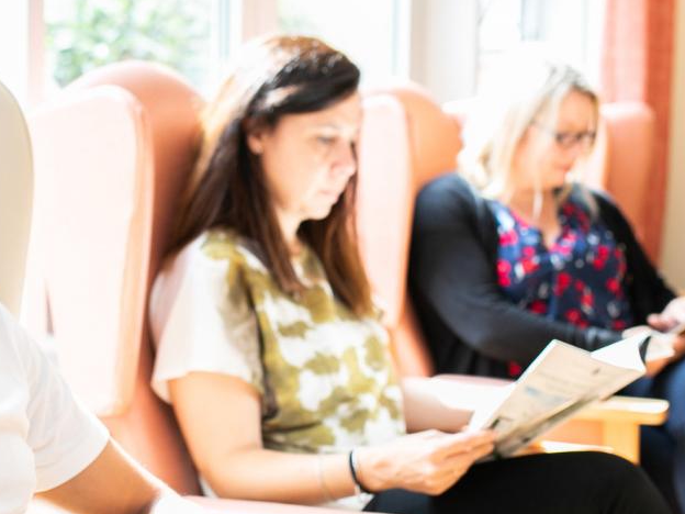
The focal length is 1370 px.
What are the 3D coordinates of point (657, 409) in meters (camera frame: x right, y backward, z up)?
(0.48, -2.11, -0.23)

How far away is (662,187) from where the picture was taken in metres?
4.19

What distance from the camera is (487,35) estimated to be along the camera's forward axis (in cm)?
394

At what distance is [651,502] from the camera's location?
67.9 inches

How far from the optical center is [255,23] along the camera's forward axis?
2.90m

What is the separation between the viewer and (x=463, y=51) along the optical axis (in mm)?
3817

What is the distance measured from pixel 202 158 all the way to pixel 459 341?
84 cm

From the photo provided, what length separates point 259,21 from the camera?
2.91 metres

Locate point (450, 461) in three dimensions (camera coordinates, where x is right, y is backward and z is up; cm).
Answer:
(12, -158, -23)

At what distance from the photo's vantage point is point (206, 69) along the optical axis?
2.83 m

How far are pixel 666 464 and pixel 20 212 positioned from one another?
146 cm

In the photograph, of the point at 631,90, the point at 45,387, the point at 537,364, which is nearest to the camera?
the point at 45,387

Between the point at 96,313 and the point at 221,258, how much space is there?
0.59 feet

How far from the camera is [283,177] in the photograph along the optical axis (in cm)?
179

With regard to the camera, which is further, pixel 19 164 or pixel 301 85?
pixel 301 85

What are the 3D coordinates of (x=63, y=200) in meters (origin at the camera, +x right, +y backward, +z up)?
(-0.34, -1.65, 0.07)

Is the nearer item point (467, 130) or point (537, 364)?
point (537, 364)

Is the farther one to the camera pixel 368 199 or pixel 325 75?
pixel 368 199

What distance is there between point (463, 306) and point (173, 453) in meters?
0.82

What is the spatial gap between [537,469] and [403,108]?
912 mm

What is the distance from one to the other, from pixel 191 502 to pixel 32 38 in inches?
33.8

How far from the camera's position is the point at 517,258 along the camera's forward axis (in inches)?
103

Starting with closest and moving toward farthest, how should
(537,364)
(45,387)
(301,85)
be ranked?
(45,387) < (537,364) < (301,85)
